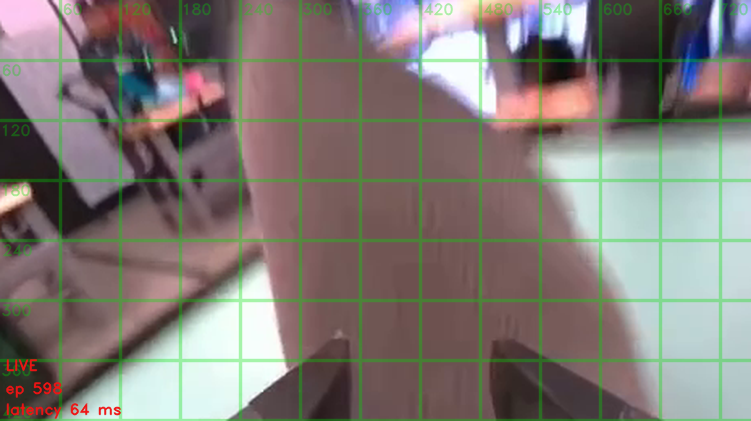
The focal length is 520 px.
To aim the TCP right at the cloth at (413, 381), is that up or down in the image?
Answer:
down
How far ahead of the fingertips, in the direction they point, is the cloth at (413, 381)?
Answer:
~0.030m
